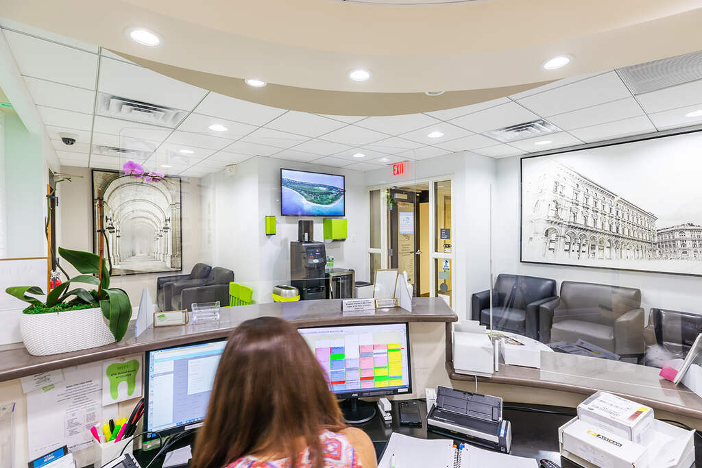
As for the spot at pixel (272, 358) and the cardboard box at pixel (618, 416), the farther away is the cardboard box at pixel (618, 416).
Between the computer monitor at pixel (362, 362) and the white textured pot at pixel (64, 331), the lens is nearest to the white textured pot.
Of the pair the spot at pixel (624, 347) and the document scanner at pixel (470, 419), the one farther out is the spot at pixel (624, 347).
The spot at pixel (241, 353) lies at roughly 93 cm from the camera.
As far as I can tell, the spot at pixel (191, 364) is 129 cm from the camera.
